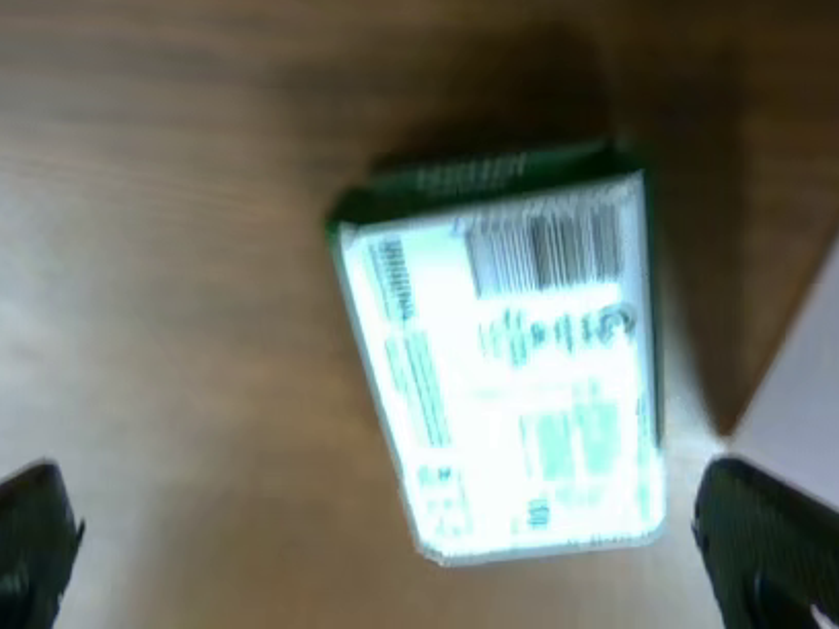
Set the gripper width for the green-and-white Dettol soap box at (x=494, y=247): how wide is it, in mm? 60 mm
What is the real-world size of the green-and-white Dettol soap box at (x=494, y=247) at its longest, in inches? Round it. 4 in
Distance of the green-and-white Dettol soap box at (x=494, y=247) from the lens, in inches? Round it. 5 in
